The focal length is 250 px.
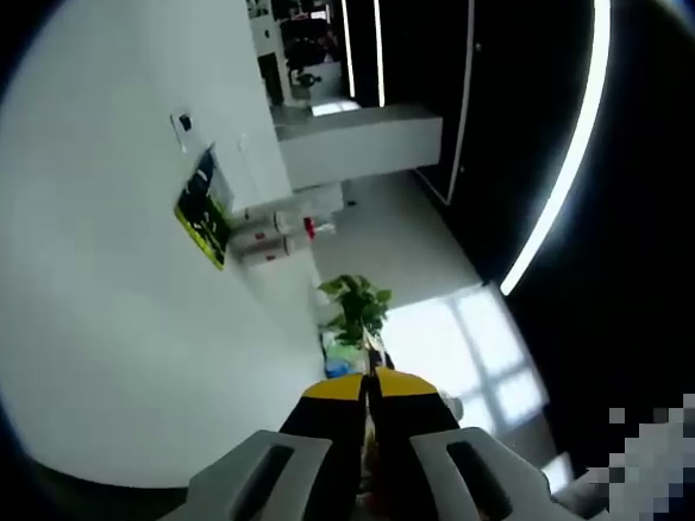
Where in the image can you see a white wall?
[99,280]

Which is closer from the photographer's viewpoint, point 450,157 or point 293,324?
point 293,324

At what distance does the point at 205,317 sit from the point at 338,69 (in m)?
5.866

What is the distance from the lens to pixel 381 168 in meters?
3.058

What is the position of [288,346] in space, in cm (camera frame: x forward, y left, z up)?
(54.2, 13.6, -19.6)

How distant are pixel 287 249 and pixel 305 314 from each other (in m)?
0.534

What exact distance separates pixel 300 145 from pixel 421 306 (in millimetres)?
2240

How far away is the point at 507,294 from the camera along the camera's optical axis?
2297 millimetres

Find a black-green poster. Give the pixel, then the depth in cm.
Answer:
[204,212], 27.8 cm

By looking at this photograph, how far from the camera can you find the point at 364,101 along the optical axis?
15.778ft

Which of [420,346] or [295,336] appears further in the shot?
[420,346]

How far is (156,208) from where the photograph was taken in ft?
0.605

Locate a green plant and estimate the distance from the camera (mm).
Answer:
[357, 303], 1125 mm

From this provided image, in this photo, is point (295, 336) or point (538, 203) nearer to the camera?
point (295, 336)

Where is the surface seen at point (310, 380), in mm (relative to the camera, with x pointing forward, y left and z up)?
(639, 108, -330)

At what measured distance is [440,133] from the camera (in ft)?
9.212

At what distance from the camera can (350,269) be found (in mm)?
2971

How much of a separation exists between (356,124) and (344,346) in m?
2.426

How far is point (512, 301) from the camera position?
2570 mm

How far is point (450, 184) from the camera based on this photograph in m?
3.234
